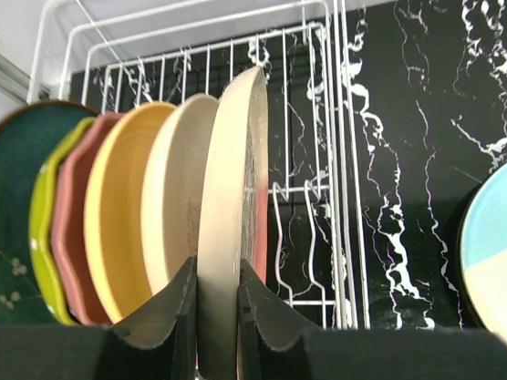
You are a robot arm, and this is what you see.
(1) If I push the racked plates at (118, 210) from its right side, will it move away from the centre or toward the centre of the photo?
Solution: away from the centre
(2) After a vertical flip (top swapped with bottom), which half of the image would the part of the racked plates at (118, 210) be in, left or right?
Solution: left
